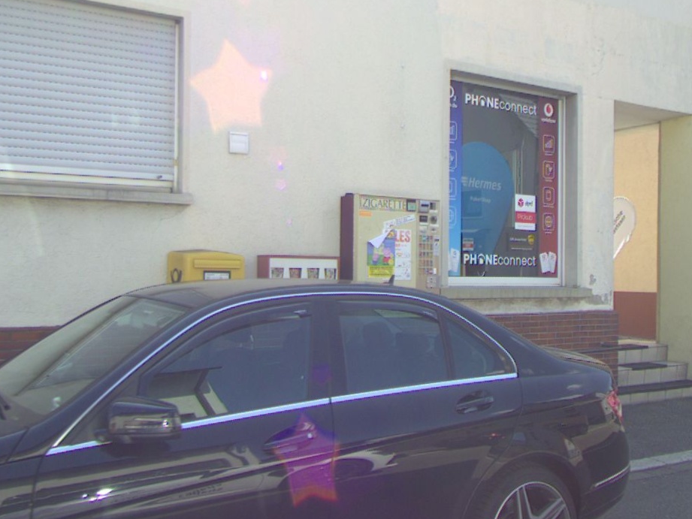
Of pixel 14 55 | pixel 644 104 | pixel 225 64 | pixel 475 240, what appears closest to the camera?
pixel 14 55

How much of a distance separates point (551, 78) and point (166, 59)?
14.1 feet

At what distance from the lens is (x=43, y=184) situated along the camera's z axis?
5.10m

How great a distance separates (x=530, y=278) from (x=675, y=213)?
2548 millimetres

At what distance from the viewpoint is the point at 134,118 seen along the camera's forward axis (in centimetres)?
562

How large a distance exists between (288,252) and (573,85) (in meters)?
4.08

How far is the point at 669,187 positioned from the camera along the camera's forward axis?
31.1 feet

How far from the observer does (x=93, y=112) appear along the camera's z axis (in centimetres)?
545

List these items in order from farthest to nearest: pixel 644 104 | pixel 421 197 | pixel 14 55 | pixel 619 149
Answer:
pixel 619 149
pixel 644 104
pixel 421 197
pixel 14 55

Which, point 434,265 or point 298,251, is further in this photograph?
point 434,265

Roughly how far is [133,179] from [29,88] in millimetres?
970

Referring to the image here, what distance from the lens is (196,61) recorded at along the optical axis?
19.0 feet

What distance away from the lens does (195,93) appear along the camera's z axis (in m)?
5.81

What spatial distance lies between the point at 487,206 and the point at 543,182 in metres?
0.67

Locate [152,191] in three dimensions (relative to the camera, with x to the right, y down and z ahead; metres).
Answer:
(-1.47, -0.50, 5.54)

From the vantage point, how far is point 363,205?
20.8 ft

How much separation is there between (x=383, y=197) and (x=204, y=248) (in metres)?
1.72

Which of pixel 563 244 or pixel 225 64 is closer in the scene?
pixel 225 64

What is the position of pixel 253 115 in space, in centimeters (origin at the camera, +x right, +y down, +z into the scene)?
(-77, -114, 606)

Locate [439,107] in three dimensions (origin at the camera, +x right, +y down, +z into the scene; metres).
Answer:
(0.88, -1.39, 7.15)

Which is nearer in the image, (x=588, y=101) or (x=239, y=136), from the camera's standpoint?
(x=239, y=136)

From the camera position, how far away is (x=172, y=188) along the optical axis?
563 centimetres

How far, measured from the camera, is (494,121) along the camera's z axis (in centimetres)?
1223
